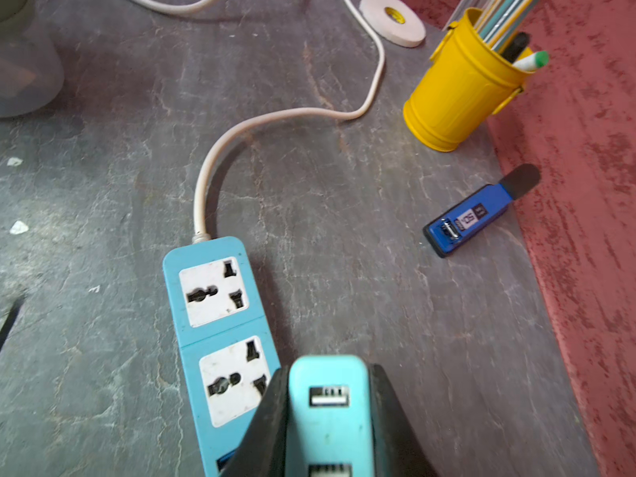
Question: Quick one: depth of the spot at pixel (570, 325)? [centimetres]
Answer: approx. 29.1 centimetres

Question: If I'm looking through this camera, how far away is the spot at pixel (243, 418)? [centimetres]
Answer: approx. 14.7 centimetres

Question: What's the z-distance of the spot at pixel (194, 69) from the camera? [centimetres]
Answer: approx. 27.3 centimetres

